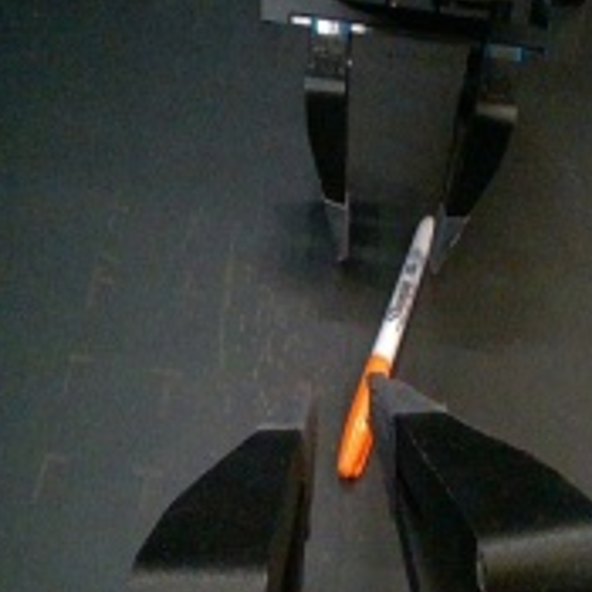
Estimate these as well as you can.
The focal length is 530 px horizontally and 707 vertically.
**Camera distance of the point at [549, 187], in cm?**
31.8

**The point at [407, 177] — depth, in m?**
0.318

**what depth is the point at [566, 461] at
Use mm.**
247

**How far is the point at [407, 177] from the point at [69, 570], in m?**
0.234

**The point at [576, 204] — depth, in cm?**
31.3

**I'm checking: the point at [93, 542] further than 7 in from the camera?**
Yes

